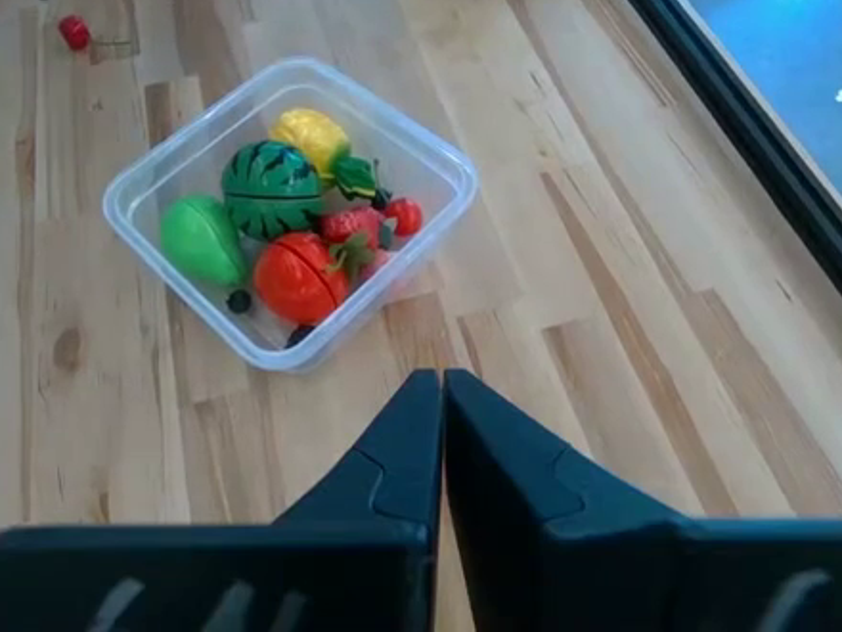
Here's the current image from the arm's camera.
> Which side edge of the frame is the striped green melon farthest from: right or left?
right
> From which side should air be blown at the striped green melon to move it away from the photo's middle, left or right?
right
